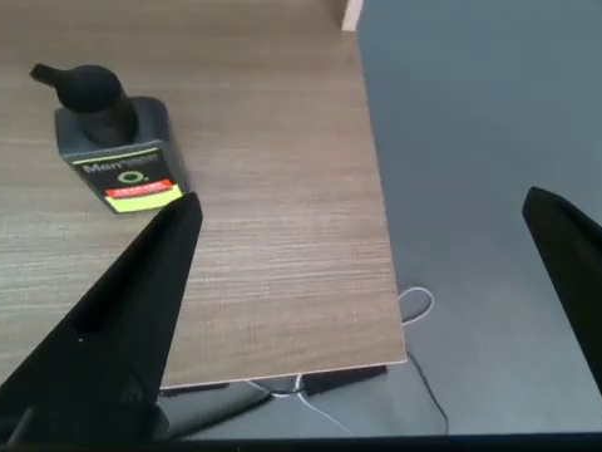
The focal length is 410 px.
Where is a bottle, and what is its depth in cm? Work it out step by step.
Position in the image: (119, 152)
Endpoints: (59, 150), (166, 110)
Size in the image = sqrt((166 - 59)**2 + (150 - 110)**2) = 114 px
Actual size ~ 6.5 cm
Depth = focal length * actual size / size in the image = 410 * 6.5 / 114 = 23.4 cm
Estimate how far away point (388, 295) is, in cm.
33.0
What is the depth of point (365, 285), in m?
0.326
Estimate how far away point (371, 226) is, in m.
0.344
